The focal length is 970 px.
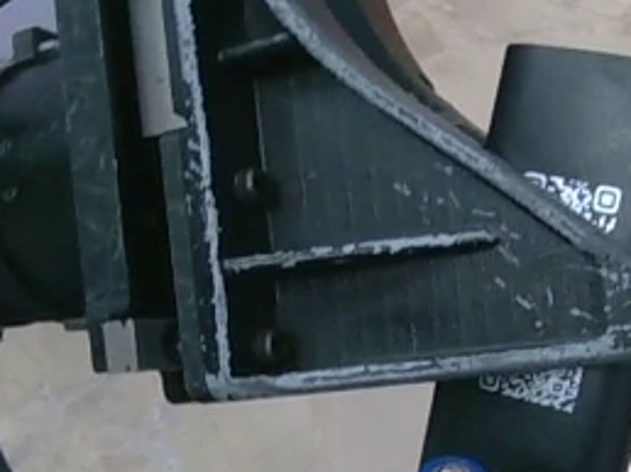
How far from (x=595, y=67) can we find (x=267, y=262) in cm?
6.6

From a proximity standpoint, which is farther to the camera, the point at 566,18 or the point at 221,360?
the point at 566,18

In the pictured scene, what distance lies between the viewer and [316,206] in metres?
0.180

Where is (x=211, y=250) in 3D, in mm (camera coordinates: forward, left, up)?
(174, 18, -3)

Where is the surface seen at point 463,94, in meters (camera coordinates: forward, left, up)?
(0.514, -0.078, 0.074)

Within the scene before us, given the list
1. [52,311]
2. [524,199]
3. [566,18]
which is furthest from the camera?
[566,18]

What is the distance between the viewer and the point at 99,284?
180 mm

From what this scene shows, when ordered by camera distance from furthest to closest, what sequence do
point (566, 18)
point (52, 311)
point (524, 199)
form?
point (566, 18) → point (52, 311) → point (524, 199)

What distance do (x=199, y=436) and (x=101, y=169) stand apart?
299 mm

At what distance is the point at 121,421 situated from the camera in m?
0.486

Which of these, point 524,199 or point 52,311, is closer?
point 524,199

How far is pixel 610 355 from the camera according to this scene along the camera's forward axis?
0.505 feet

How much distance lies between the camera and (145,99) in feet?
0.617

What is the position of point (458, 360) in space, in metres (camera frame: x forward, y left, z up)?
(0.163, -0.024, -0.021)

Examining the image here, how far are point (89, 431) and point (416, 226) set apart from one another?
359 millimetres

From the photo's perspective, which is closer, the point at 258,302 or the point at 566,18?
the point at 258,302

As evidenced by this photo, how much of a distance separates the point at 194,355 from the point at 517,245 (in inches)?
2.36

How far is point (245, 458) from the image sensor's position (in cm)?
44.4

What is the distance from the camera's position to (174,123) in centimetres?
18.2

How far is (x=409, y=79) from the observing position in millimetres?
206

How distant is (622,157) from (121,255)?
0.089 m

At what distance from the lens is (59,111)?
7.93 inches

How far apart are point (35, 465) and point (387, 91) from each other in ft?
1.256
